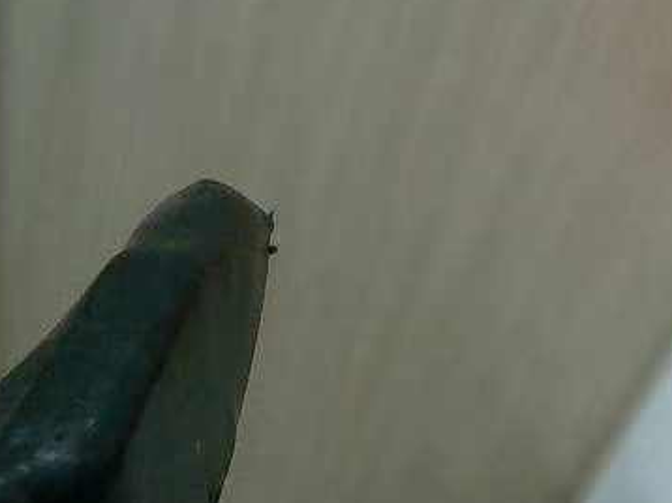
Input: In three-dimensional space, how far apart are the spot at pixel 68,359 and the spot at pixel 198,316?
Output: 1.2 cm
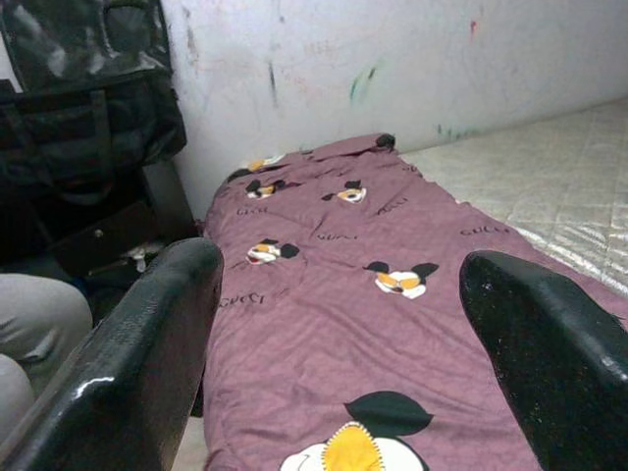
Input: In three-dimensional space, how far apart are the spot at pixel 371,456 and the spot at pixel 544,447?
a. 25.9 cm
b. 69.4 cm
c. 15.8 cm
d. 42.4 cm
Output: d
